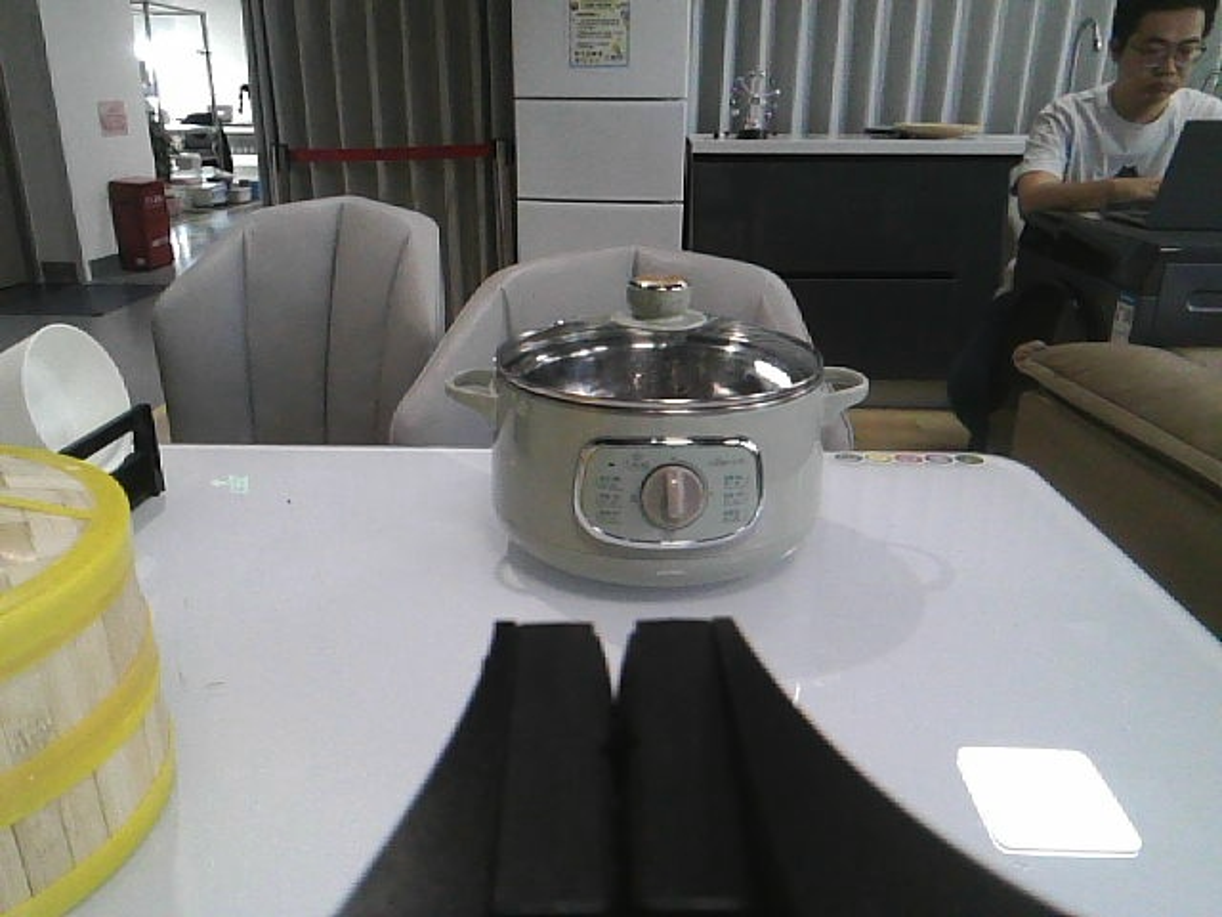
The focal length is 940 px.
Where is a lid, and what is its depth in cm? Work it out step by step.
Position in the image: (669, 358)
Edges: (503, 344), (808, 344)
Size in pixels = 808 - 503 = 305 px
True size ≈ 22.4 cm
Distance = focal length × true size / size in pixels = 940 × 22.4 / 305 = 69.0 cm
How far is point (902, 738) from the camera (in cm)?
49.1
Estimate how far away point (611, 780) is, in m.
0.092
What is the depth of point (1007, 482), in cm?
84.5
